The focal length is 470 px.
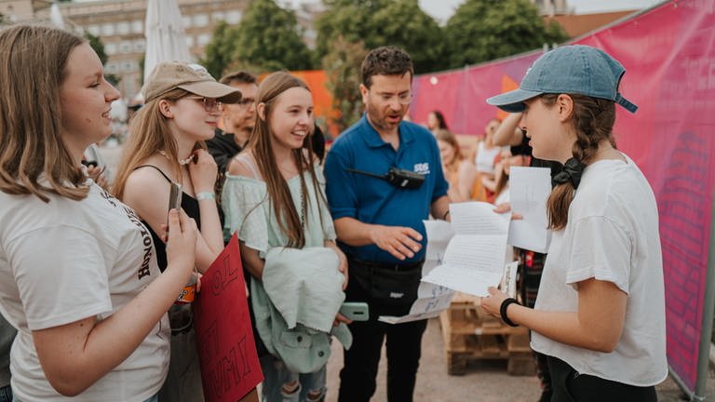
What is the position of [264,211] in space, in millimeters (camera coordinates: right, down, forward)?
(-417, 48, 2100)

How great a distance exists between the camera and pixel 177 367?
162cm

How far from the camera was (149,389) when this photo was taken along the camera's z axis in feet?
4.35

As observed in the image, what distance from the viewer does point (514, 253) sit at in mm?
3086

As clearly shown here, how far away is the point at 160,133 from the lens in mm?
1725

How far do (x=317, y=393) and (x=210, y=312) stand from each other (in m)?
1.14

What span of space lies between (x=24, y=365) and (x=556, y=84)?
1.66 m

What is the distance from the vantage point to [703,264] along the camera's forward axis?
93.5 inches

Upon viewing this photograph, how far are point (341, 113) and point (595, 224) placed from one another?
63.2 ft

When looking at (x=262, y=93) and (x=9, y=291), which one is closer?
(x=9, y=291)

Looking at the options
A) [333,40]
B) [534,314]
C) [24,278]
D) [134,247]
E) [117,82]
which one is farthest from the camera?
[333,40]

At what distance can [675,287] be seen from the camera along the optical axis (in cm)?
262

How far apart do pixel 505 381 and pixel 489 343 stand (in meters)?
0.29

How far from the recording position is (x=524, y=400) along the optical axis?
323 centimetres

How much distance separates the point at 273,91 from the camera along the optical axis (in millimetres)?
2232

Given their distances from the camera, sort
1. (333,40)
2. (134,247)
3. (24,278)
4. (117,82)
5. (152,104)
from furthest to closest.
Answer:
(333,40) → (117,82) → (152,104) → (134,247) → (24,278)

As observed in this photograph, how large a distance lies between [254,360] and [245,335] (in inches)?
3.1

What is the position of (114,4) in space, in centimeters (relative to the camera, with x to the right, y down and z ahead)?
(-217, -176, 418)

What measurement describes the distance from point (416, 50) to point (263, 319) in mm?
34055

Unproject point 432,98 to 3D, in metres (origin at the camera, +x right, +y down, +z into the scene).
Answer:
(1.97, -2.71, 12.26)

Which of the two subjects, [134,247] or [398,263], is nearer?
[134,247]

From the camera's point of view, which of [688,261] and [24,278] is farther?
[688,261]

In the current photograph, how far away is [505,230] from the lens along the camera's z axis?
6.55ft
